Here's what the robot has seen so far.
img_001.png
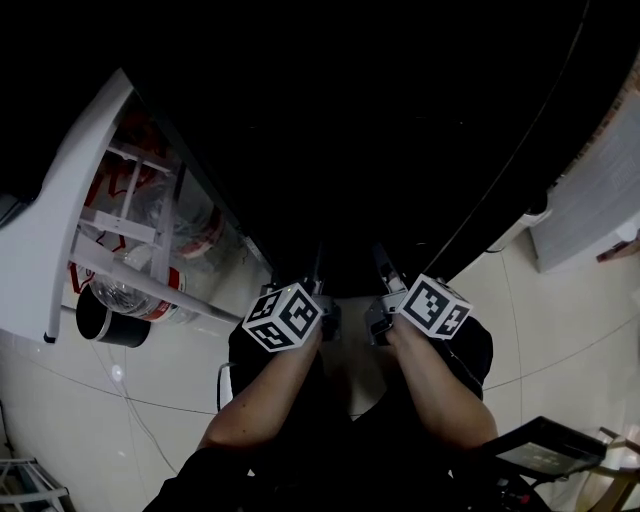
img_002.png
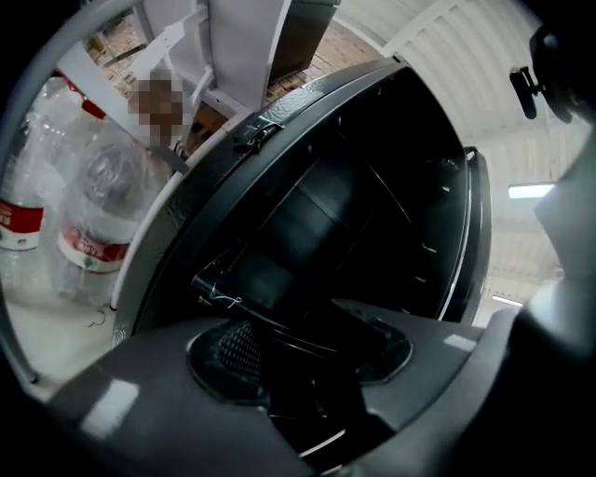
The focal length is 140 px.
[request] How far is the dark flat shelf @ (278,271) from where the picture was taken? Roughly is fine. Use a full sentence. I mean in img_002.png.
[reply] As far as I can tell, the dark flat shelf @ (278,271) is 394 mm from the camera.
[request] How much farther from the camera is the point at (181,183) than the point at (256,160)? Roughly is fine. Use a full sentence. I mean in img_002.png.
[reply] How much farther the point at (181,183) is than the point at (256,160) from the camera: 189 mm.
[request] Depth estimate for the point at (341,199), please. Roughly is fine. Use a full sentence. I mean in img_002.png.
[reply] The point at (341,199) is at a depth of 449 mm.
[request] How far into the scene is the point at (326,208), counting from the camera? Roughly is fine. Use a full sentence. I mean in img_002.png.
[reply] The z-distance from the camera to the point at (326,208) is 433 mm.
